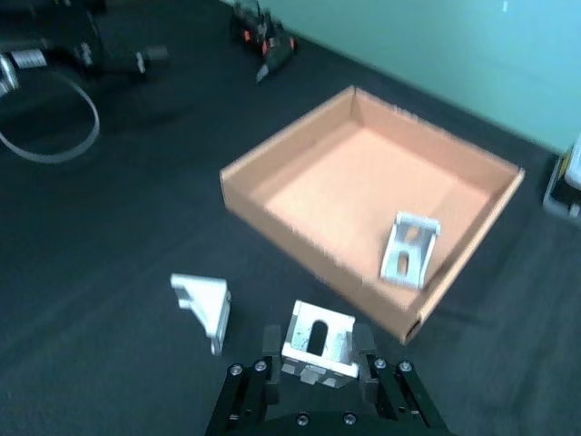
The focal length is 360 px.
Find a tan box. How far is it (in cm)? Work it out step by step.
Position in the image: (323, 188)
Opposite edges: (286, 128), (468, 260)
Size in the image = sqrt((468 - 286)^2 + (260 - 128)^2) = 225 px
Physical size: about 20.4 cm
Depth = focal length * physical size / size in the image = 360 * 20.4 / 225 = 32.6 cm
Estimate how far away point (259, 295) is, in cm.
28.5
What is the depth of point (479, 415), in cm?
23.8
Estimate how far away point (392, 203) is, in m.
0.354
